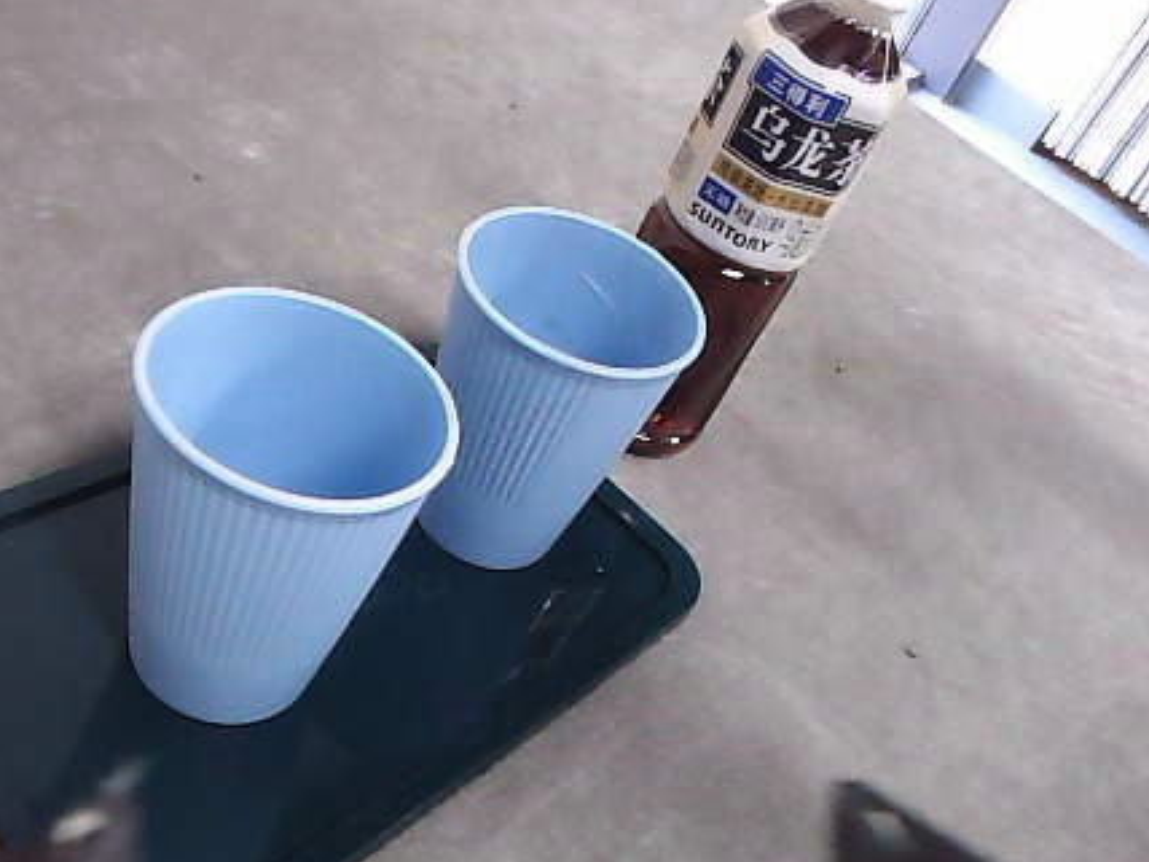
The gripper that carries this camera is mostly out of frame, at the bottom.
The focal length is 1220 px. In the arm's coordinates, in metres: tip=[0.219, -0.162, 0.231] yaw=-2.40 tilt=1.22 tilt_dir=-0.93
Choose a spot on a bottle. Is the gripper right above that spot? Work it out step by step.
Bottle: at (806, 87)
Going straight down, the gripper lands: below the image
Offset right in the image ≈ 0.119 m
Offset up in the image ≈ 0.332 m
Image right, in the arm's axes = (cos(yaw), sin(yaw)) = (cos(-2.40), sin(-2.40)) = (-0.737, -0.675)
Image up, in the arm's axes = (-sin(yaw), cos(yaw)) = (0.675, -0.737)
Move = offset right · image right + offset up · image up = 0.119 · (-0.737, -0.675) + 0.332 · (0.675, -0.737) = (0.136, -0.325) m
Target = tip + move = (0.219, -0.162) + (0.136, -0.325) = (0.355, -0.487) m
Distance to move = √(0.136² + (-0.325)²) = 0.352 m
Lined up (within 0.02 m)? 0.352 ≥ 0.02, so no
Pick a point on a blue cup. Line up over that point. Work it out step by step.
Blue cup: at (293, 441)
Going straight down, the gripper lands: below the image
Offset right in the image ≈ -0.025 m
Offset up in the image ≈ 0.225 m
Image right, in the arm's axes = (cos(yaw), sin(yaw)) = (cos(-2.40), sin(-2.40)) = (-0.737, -0.675)
Image up, in the arm's axes = (-sin(yaw), cos(yaw)) = (0.675, -0.737)
Move = offset right · image right + offset up · image up = -0.025 · (-0.737, -0.675) + 0.225 · (0.675, -0.737) = (0.170, -0.149) m
Target = tip + move = (0.219, -0.162) + (0.170, -0.149) = (0.389, -0.311) m
Distance to move = √(0.170² + (-0.149)²) = 0.226 m
Lined up to begin with (within 0.02 m)? 0.226 ≥ 0.02, so no
